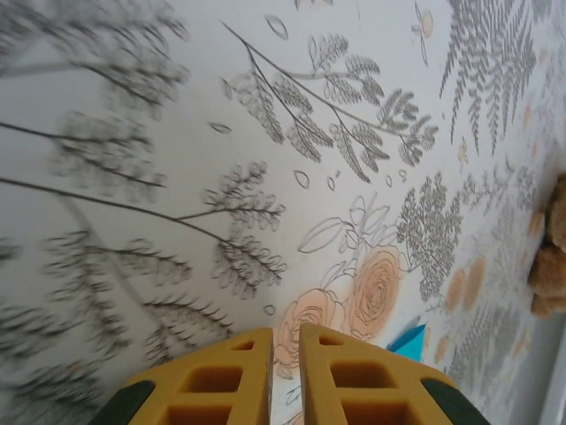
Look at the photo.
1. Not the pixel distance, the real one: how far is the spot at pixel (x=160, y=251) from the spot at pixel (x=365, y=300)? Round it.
Around 9 centimetres
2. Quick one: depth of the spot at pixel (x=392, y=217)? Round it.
Around 14 centimetres
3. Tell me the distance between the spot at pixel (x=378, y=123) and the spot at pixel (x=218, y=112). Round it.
Around 6 centimetres
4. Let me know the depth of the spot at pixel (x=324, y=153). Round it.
Around 10 centimetres
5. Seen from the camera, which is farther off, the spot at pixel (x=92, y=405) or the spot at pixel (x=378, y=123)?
The spot at pixel (x=378, y=123)
